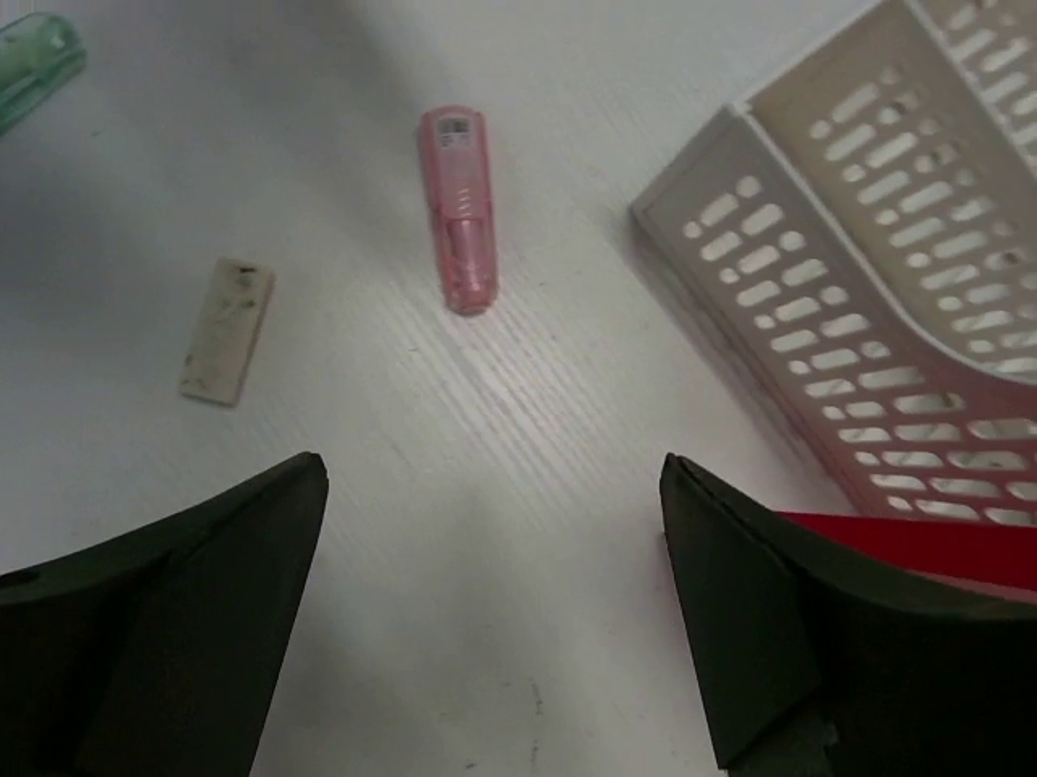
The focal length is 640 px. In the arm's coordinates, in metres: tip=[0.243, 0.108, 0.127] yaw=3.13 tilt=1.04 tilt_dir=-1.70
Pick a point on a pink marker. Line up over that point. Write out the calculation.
Pink marker: at (456, 157)
Spot straight below the gripper: (447, 477)
Error right in the image ≈ -0.002 m
Error up in the image ≈ 0.129 m
Image right, in the arm's axes = (cos(yaw), sin(yaw)) = (cos(3.13), sin(3.13)) = (-1.000, 0.012)
Image up, in the arm's axes = (-sin(yaw), cos(yaw)) = (-0.012, -1.000)
Move = error right · image right + error up · image up = -0.002 · (-1.000, 0.012) + 0.129 · (-0.012, -1.000) = (0.000, -0.129) m
Goal = tip + move = (0.243, 0.108) + (0.000, -0.129) = (0.243, -0.021) m
Length of the move = √(0.000² + (-0.129)²) = 0.129 m
Lined up before the move (within 0.02 m)? 0.129 ≥ 0.02, so no
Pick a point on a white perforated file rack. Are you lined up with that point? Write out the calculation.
White perforated file rack: at (880, 355)
Spot straight below the gripper: (447, 477)
Error right in the image ≈ 0.144 m
Error up in the image ≈ 0.043 m
Image right, in the arm's axes = (cos(yaw), sin(yaw)) = (cos(3.13), sin(3.13)) = (-1.000, 0.012)
Image up, in the arm's axes = (-sin(yaw), cos(yaw)) = (-0.012, -1.000)
Move = error right · image right + error up · image up = 0.144 · (-1.000, 0.012) + 0.043 · (-0.012, -1.000) = (-0.145, -0.041) m
Goal = tip + move = (0.243, 0.108) + (-0.145, -0.041) = (0.098, 0.067) m
Length of the move = √((-0.145)² + (-0.041)²) = 0.151 m
Lined up (within 0.02 m)? 0.151 ≥ 0.02, so no
